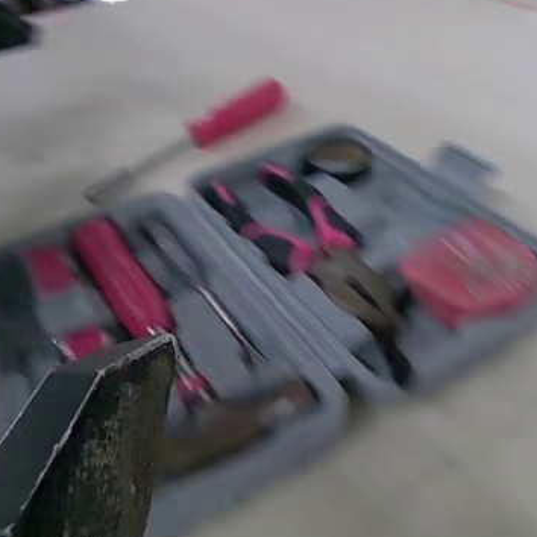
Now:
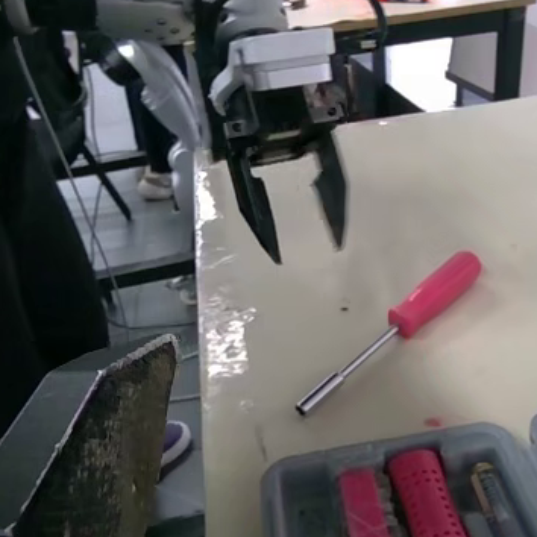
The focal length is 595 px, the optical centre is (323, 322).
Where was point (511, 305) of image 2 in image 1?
[183, 126]
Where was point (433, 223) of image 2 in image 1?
[113, 82]
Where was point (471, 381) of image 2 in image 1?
[147, 180]
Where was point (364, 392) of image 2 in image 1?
[53, 207]
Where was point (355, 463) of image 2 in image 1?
[40, 243]
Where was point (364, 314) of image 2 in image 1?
[50, 156]
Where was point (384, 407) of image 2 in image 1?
[72, 212]
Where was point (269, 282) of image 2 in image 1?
out of view
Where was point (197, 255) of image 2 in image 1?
out of view
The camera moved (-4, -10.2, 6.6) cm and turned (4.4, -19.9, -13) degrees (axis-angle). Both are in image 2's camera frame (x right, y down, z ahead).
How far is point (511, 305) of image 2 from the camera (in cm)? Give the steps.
Same point in image 1: (183, 126)
Lens distortion: small
Without the rotation = (183, 126) rotated by (-4.4, 19.9, 13) degrees = (433, 175)
Shift in y = 175 - 305 = -130 px
Pixels from centre = 175 - 322 = -147 px
Depth = (focal length * move down - pixels from centre * move ahead) / shift = (595 * (-10.2) - (-147) * 6.6) / (-130) = (-6069 - (-970.2)) / (-130) = -5098.8 / (-130) = 39.2 cm
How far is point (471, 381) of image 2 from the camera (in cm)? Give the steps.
Same point in image 1: (147, 180)
Lens distortion: small
Without the rotation = (147, 180) rotated by (-4.4, 19.9, 13) degrees = (387, 220)
Shift in y = 220 - 381 = -161 px
Pixels from centre = 220 - 322 = -102 px
Depth = (focal length * move down - pixels from centre * move ahead) / shift = (595 * (-10.2) - (-102) * 6.6) / (-161) = (-6069 - (-673.2)) / (-161) = -5395.8 / (-161) = 33.5 cm
